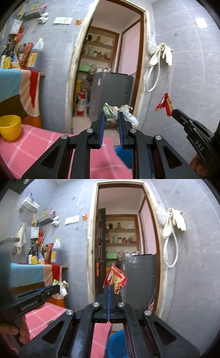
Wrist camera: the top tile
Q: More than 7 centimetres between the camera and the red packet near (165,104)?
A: yes
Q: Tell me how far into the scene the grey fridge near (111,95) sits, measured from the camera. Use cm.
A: approx. 116.9 centimetres
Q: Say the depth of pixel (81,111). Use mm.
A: approx. 1550 millimetres
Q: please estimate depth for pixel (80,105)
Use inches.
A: approx. 60.6 inches
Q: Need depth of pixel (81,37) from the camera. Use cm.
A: approx. 58.0 centimetres
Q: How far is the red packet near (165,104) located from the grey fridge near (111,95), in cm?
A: approx. 102.1 centimetres
